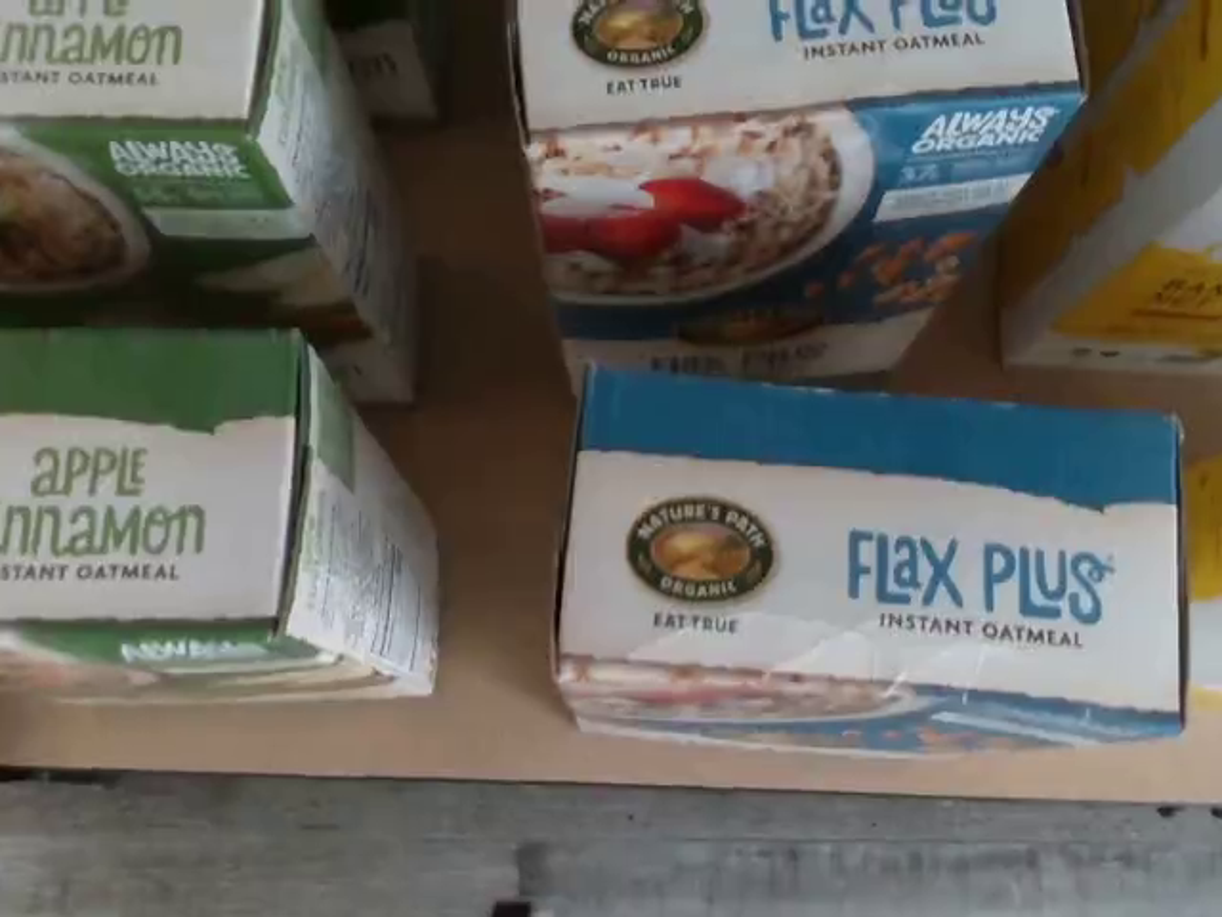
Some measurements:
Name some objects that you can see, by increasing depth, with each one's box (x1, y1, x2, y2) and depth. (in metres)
1. blue oatmeal box: [558, 369, 1184, 757], 0.227 m
2. green oatmeal box: [0, 329, 439, 703], 0.231 m
3. green oatmeal box: [0, 0, 414, 401], 0.261 m
4. blue oatmeal box: [514, 0, 1083, 380], 0.278 m
5. yellow box: [999, 0, 1222, 373], 0.355 m
6. green oatmeal box: [327, 0, 447, 122], 0.419 m

